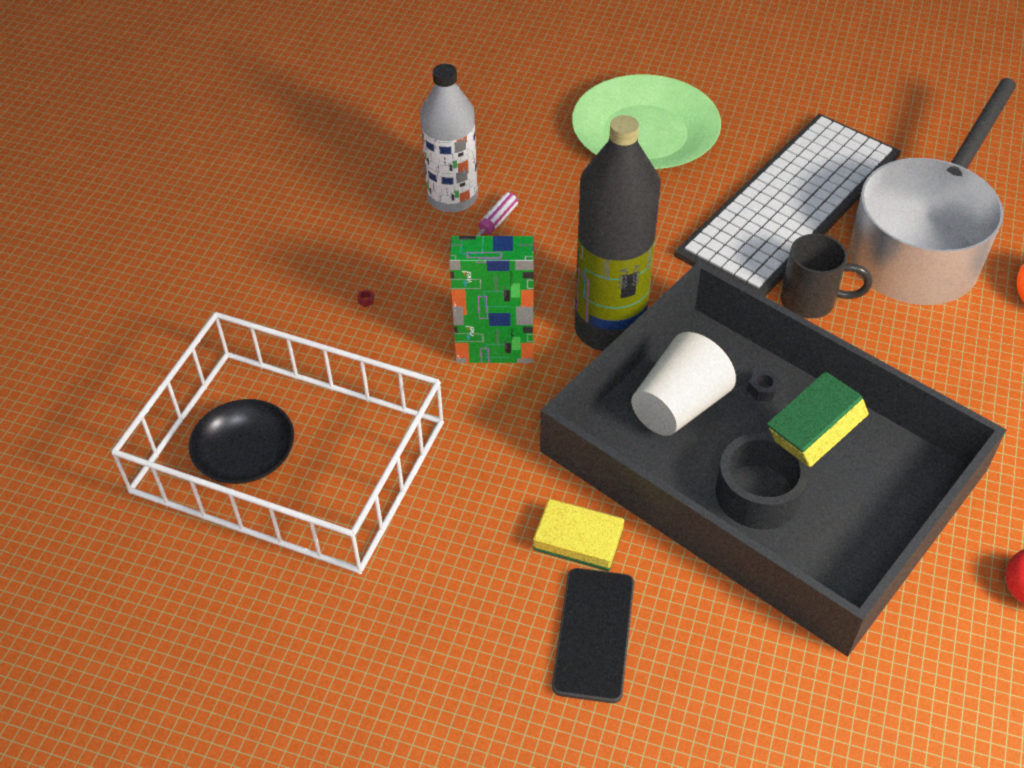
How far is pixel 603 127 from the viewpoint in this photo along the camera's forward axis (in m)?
1.792

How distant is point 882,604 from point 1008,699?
5.78 inches

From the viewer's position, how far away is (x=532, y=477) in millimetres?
1410

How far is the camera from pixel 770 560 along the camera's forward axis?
49.27 inches

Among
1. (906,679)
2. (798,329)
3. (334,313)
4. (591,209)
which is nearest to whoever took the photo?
(906,679)

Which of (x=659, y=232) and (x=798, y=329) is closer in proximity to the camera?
(x=798, y=329)

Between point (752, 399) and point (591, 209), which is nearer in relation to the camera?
point (591, 209)

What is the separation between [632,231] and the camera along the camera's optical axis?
137.6 centimetres

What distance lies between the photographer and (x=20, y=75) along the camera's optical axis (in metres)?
1.890

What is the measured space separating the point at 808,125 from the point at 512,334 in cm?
59.6

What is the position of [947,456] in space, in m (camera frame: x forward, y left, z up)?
(1.419, -0.490, -0.082)

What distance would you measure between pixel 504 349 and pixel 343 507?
0.273 meters

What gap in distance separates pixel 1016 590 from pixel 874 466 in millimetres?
206

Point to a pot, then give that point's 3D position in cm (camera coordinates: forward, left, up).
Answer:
[930,220], at (166.2, -55.1, 21.5)

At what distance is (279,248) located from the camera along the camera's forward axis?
1.648m

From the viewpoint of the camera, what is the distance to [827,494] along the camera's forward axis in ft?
4.552

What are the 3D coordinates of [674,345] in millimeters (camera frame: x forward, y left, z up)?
(1430, -184, 44)

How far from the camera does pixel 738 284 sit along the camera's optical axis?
1493 millimetres
